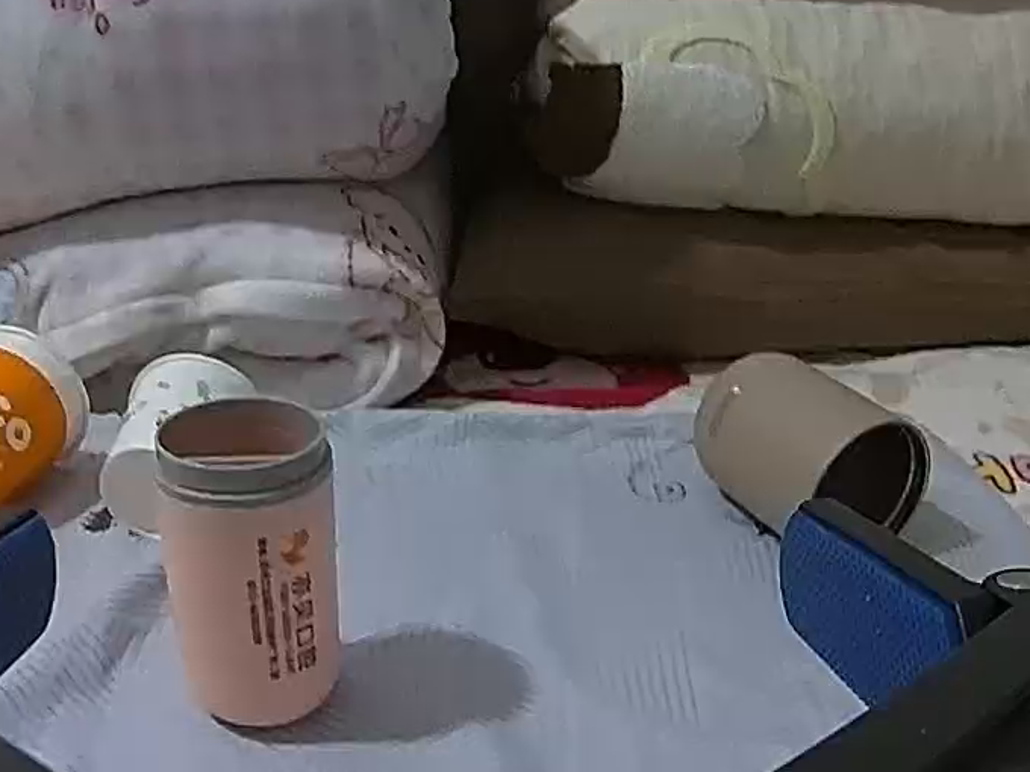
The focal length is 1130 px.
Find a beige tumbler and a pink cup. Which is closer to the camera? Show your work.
Beige tumbler: pixel (806, 444), depth ≈ 48.7 cm
Pink cup: pixel (255, 557), depth ≈ 38.5 cm
Compare the depths: 38.5 < 48.7
Answer: pink cup
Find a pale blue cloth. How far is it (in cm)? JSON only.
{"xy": [579, 572], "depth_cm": 50.0}
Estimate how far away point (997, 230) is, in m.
0.746
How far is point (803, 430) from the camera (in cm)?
49.4
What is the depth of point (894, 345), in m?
0.744
